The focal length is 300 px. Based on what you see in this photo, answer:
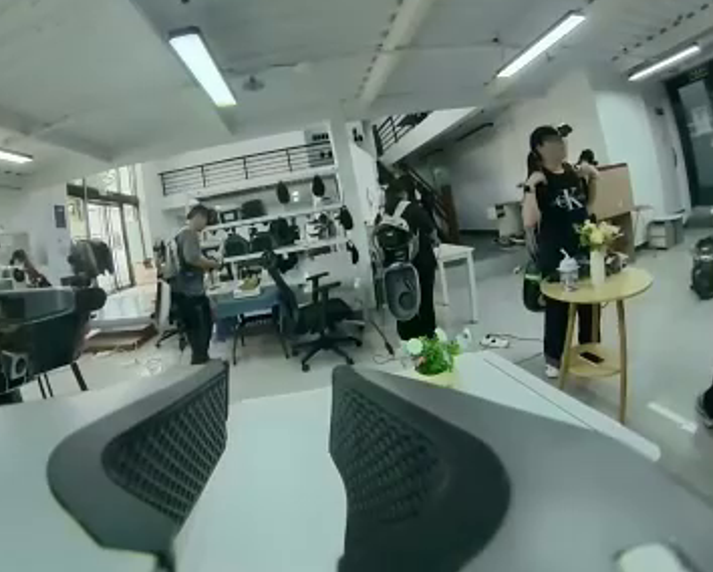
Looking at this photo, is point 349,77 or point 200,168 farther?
point 200,168

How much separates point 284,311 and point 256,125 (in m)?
2.578

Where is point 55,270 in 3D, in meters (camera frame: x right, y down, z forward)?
(-4.916, 0.015, 3.593)

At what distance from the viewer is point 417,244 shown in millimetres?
2598

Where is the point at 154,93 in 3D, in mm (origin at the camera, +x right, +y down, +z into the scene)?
(-1950, -1860, 2173)

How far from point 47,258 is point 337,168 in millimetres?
4950

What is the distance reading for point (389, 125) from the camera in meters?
5.455

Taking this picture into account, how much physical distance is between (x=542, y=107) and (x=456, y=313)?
3.294 m

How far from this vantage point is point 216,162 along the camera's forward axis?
392.6 cm

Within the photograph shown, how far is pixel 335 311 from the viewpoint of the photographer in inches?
106.83

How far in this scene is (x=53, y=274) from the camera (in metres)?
3.558

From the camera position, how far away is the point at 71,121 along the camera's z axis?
199.7 cm

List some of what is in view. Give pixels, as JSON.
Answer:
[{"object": "table", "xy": [260, 518]}]

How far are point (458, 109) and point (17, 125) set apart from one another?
230.16 inches

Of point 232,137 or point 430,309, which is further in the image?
point 232,137

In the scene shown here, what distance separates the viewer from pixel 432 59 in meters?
2.857

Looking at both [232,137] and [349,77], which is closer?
[349,77]

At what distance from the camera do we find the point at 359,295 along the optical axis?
3.205 m
